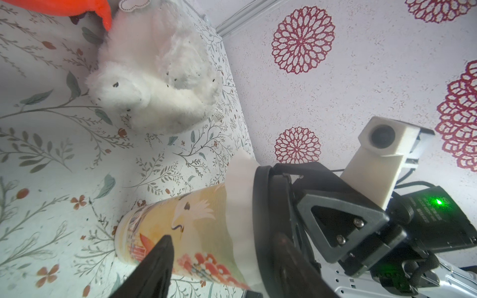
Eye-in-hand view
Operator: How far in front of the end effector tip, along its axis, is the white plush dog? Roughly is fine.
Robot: 131 mm.
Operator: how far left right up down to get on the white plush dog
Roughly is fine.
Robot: Left by 86 mm and up by 71 mm.
